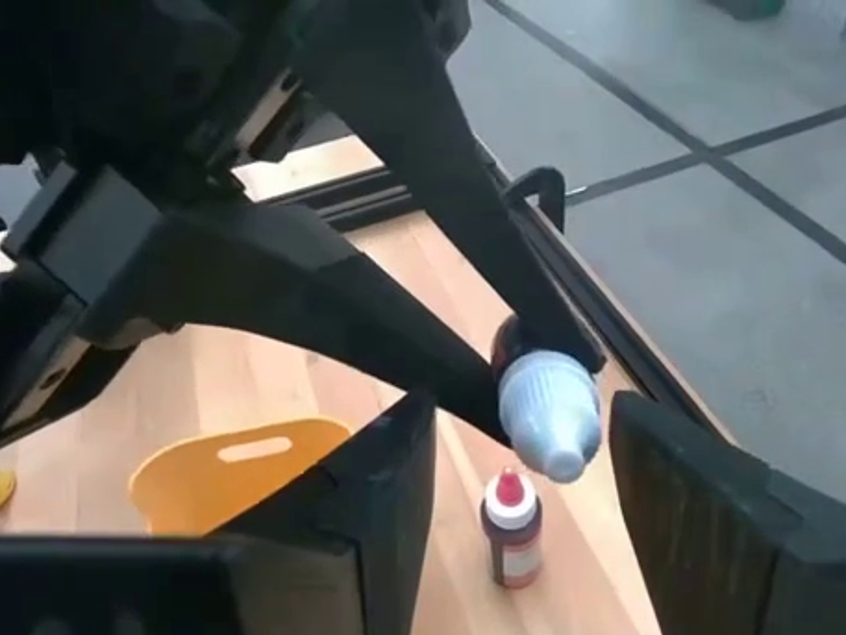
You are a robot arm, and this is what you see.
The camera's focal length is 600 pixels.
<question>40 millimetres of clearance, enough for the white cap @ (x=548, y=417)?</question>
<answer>yes</answer>
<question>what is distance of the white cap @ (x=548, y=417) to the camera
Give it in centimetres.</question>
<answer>10.2 centimetres</answer>
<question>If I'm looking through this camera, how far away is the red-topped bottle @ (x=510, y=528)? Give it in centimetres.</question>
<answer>32.3 centimetres</answer>
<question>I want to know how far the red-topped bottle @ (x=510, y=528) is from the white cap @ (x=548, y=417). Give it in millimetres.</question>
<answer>240 millimetres</answer>
